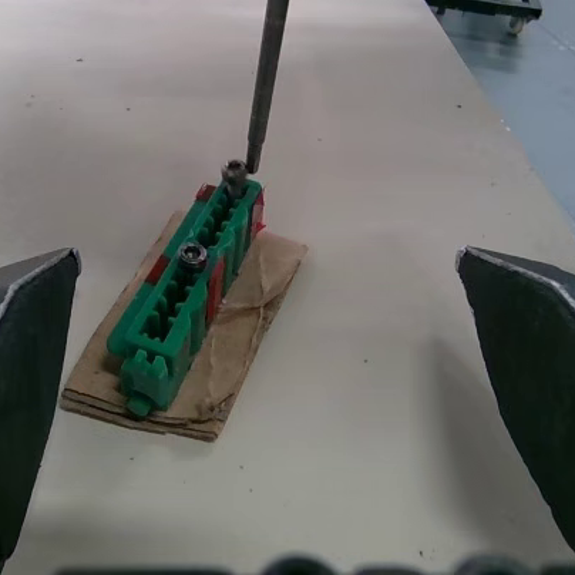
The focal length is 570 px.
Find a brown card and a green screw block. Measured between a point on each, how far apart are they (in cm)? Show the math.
Brown card: at (215, 379), depth ≈ 9.8 cm
Green screw block: at (158, 336), depth ≈ 9.4 cm
Offset in the image plane ≈ 1.2 cm
Depth offset = 9.8 − 9.4 = 0.4 cm
Straight-line distance = √(offset in the image plane² + depth offset²) = √(1.2² + 0.4²) = 1.3 cm
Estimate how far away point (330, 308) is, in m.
0.11
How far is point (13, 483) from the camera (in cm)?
6.8
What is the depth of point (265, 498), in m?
0.09
